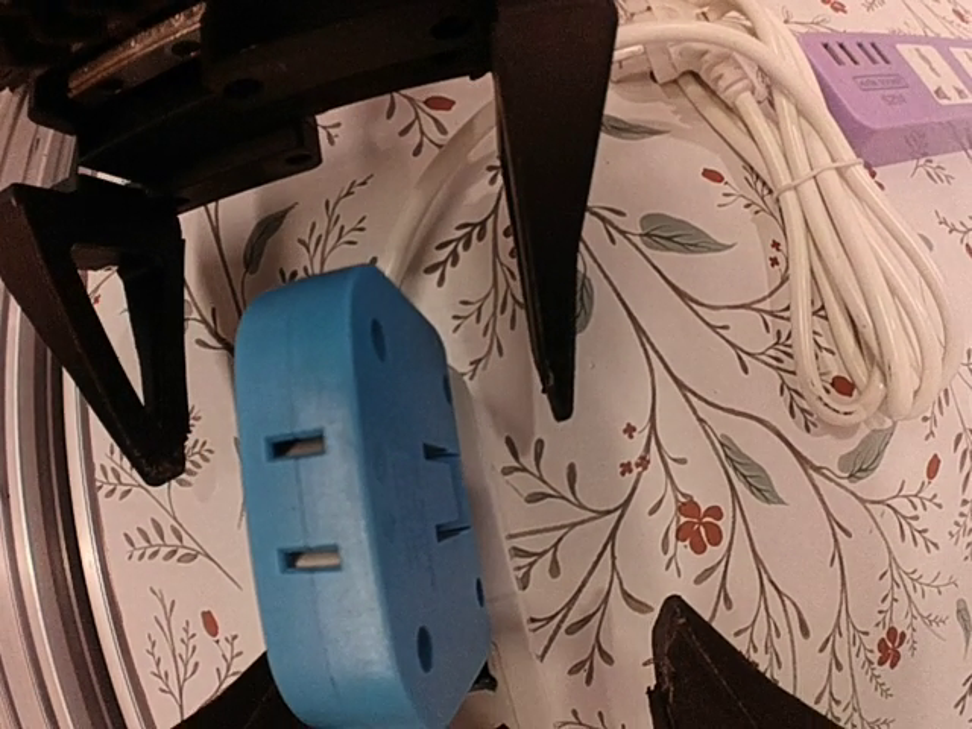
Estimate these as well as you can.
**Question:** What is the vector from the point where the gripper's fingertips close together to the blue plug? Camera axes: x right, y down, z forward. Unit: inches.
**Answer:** (-0.6, -1.3, -1.7)

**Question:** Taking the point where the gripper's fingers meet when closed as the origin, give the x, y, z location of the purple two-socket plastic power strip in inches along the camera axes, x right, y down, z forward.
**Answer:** (6.1, -6.2, 1.7)

